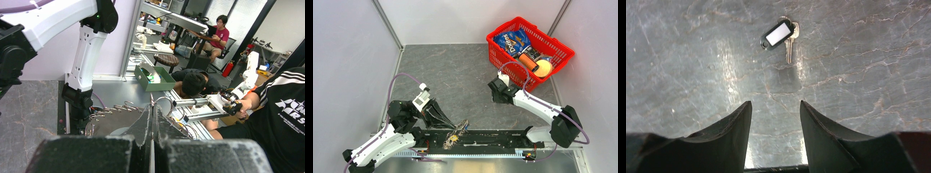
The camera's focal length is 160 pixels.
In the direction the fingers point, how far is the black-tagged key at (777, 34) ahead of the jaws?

9.6 cm

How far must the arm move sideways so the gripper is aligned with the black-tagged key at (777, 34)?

right by 0.2 cm

